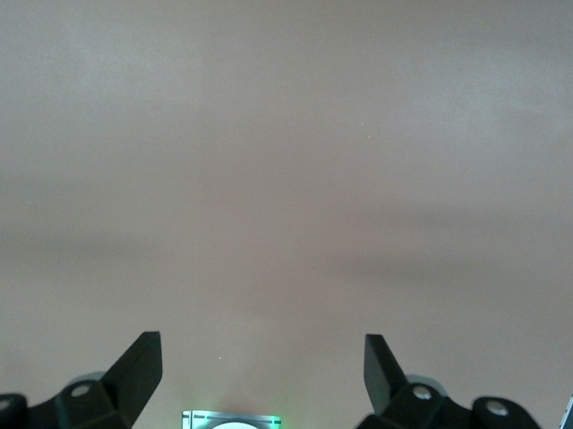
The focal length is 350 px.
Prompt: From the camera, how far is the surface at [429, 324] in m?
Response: 0.632 meters

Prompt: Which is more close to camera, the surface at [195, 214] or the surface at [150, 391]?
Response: The surface at [150, 391]

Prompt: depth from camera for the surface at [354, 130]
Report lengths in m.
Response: 0.540 meters

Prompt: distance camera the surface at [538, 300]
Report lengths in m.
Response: 0.622 meters

